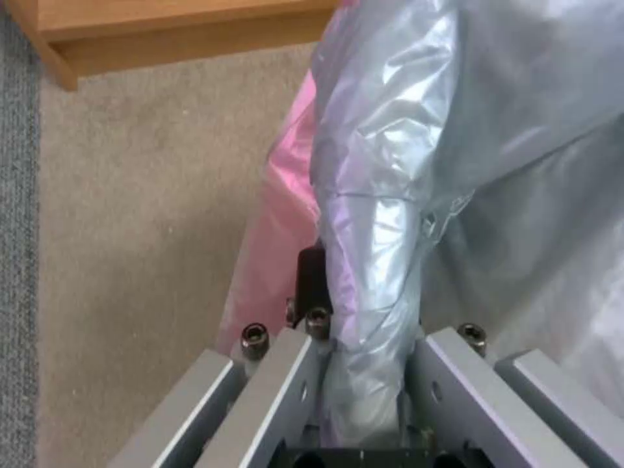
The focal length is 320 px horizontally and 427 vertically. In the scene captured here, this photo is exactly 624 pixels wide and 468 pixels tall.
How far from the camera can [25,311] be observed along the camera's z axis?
0.337 metres

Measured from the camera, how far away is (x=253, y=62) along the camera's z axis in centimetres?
44.3

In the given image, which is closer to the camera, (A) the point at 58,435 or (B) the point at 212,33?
(A) the point at 58,435

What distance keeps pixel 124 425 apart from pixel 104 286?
0.371 feet

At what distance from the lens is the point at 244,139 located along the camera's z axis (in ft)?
1.367

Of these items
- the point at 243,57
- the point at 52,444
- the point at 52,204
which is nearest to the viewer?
the point at 52,444

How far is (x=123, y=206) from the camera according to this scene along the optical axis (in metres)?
0.376

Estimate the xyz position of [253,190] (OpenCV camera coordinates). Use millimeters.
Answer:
(-73, -41, 402)

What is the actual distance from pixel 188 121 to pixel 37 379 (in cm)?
26.4

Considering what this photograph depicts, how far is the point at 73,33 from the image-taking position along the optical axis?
349 mm

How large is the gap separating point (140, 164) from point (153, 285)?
4.57 inches

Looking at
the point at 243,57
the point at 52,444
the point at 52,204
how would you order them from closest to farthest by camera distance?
the point at 52,444 < the point at 52,204 < the point at 243,57

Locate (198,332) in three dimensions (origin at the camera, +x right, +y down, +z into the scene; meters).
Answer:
(-0.124, 0.081, 0.351)

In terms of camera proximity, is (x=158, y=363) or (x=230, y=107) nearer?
(x=158, y=363)

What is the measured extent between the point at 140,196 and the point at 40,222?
0.354 ft

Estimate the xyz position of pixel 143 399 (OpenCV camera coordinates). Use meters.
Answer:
(-0.173, 0.128, 0.328)

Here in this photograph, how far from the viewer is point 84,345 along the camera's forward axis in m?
0.335

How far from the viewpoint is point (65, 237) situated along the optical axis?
0.360 meters

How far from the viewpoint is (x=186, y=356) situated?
0.342 metres

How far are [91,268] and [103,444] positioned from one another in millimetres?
140

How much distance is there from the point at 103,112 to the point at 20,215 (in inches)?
4.94

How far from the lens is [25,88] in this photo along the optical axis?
396mm

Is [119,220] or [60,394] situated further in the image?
[119,220]
